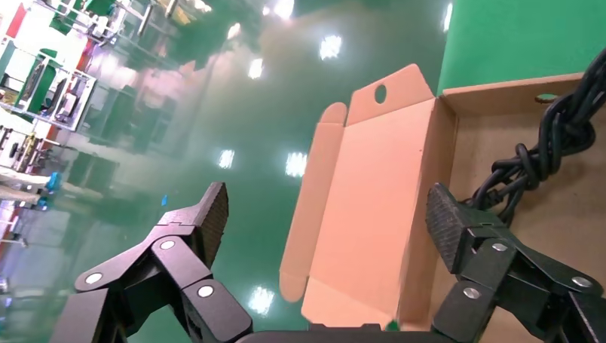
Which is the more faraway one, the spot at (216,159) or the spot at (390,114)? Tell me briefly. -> Probably the spot at (216,159).
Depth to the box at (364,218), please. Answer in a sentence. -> I'd say 38.2 centimetres.
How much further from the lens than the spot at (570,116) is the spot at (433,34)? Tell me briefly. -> 16.0 centimetres farther.
